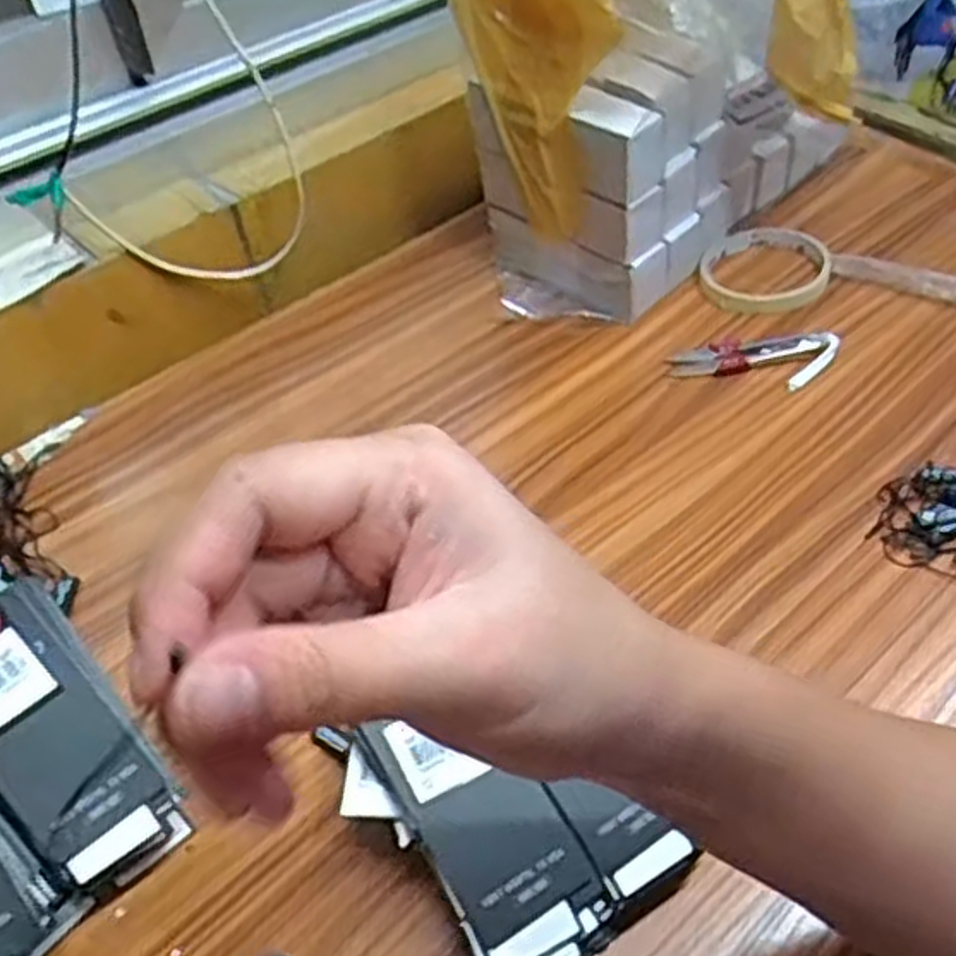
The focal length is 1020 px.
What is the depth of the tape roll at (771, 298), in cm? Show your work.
Opposite edges: (697, 270), (833, 270)
True size ≈ 9.1 cm
Size in the image = 833 - 697 = 136 px
Depth = focal length * true size / size in the image = 1020 * 9.1 / 136 = 68.2 cm
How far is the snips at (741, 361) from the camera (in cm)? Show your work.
Opposite edges: (669, 371), (838, 352)
True size ≈ 10.5 cm
Size in the image = sqrt((838 - 669)^2 + (371 - 352)^2) = 170 px
Depth = focal length * true size / size in the image = 1020 * 10.5 / 170 = 63.0 cm
